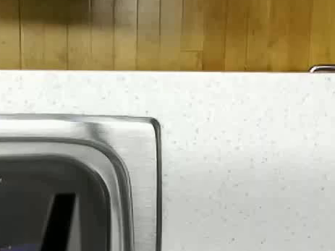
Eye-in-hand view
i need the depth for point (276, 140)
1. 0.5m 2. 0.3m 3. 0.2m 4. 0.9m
1
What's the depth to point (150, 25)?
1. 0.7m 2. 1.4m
2
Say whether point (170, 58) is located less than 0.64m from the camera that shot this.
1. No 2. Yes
1
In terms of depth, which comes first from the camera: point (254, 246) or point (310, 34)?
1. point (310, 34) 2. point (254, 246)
2
